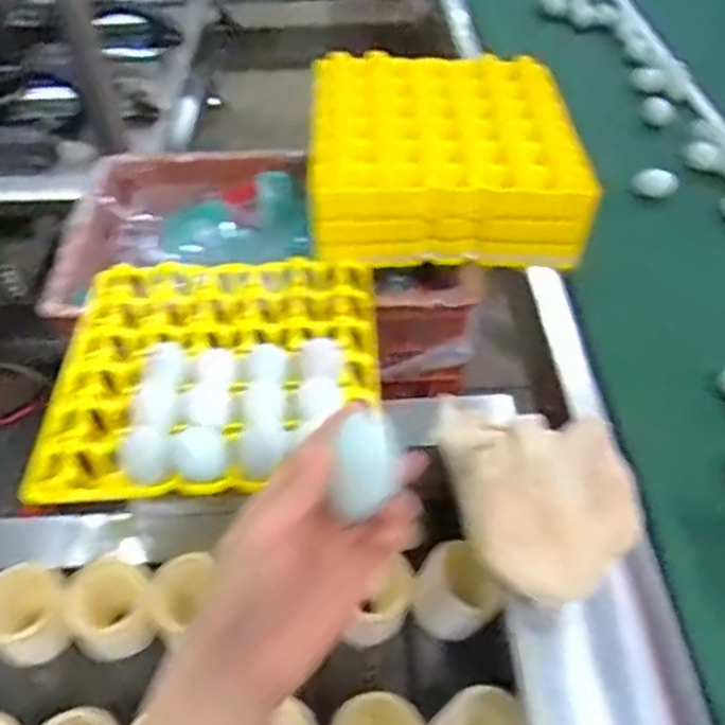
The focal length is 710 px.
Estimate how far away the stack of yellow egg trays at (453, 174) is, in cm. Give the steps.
Opposite edges: (306, 178), (597, 178)
Physical size: about 33.8 cm
Apparent size = 597 - 306 = 291 px
Depth = focal length * physical size / apparent size = 710 * 33.8 / 291 = 82.5 cm
